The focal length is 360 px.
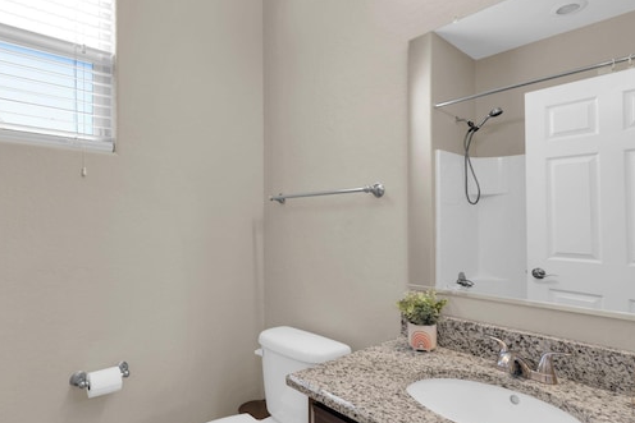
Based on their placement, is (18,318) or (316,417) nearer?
(316,417)

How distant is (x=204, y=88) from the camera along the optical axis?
69.5 inches

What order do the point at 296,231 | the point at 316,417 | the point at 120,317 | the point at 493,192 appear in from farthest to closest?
1. the point at 296,231
2. the point at 120,317
3. the point at 493,192
4. the point at 316,417

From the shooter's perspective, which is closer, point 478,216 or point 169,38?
point 478,216

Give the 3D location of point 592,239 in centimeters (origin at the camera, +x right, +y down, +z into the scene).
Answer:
(69, 7, 97)

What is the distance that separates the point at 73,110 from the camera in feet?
4.61

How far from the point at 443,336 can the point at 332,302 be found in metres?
0.52

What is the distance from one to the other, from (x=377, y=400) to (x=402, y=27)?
127cm

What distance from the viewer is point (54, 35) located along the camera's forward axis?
4.53 ft

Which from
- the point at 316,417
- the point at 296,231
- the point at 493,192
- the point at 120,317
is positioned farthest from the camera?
the point at 296,231

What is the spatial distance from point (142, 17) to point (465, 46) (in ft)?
4.33

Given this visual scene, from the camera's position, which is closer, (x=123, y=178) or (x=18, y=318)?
(x=18, y=318)

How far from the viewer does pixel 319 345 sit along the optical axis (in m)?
1.44

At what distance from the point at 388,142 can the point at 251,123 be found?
2.80 ft

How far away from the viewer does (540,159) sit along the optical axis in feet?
3.46

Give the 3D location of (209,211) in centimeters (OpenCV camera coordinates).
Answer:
(-54, 0, 176)

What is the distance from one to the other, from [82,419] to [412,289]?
1369mm

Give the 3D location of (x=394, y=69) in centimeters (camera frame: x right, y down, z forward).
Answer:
(29, -53, 142)

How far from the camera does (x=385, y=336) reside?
140 centimetres

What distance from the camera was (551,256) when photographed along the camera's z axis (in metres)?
1.04

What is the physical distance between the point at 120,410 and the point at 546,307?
5.25 feet

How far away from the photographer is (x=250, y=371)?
1.90 metres

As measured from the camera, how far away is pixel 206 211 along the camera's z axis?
5.75 feet
